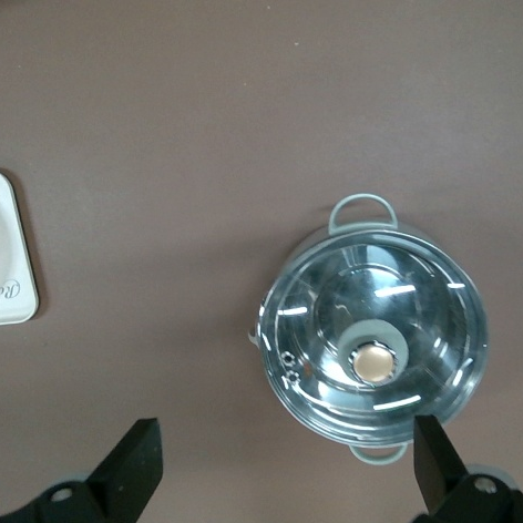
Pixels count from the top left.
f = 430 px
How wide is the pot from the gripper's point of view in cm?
24.9 centimeters
